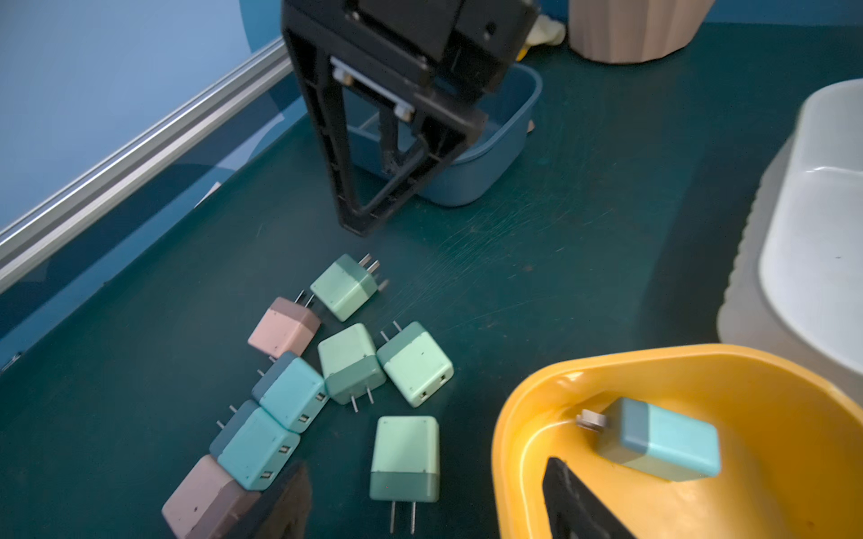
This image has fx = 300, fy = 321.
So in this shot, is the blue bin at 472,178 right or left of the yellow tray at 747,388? left
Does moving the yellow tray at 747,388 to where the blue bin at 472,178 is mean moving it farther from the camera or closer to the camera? farther
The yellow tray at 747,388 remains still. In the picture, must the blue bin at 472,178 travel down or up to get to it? down
